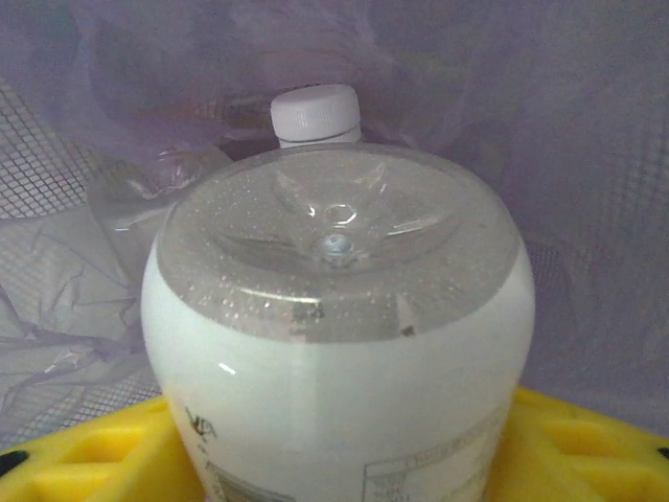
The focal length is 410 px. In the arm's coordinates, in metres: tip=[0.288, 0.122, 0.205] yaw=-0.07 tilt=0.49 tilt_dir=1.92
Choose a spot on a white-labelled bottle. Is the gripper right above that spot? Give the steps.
White-labelled bottle: at (335, 345)
Where the gripper would land: (340, 406)
Error right in the image ≈ 0.008 m
Error up in the image ≈ 0.024 m
Image right, in the arm's axes = (cos(yaw), sin(yaw)) = (cos(-0.07), sin(-0.07)) = (0.998, -0.070)
Image up, in the arm's axes = (-sin(yaw), cos(yaw)) = (0.070, 0.998)
Move = error right × image right + error up × image up = 0.008 × (0.998, -0.070) + 0.024 × (0.070, 0.998) = (0.010, 0.023) m
Goal = tip + move = (0.288, 0.122) + (0.010, 0.023) = (0.298, 0.145) m
Distance to move = √(0.010² + 0.023²) = 0.025 m
Lined up (within 0.02 m)? 0.025 ≥ 0.02, so no
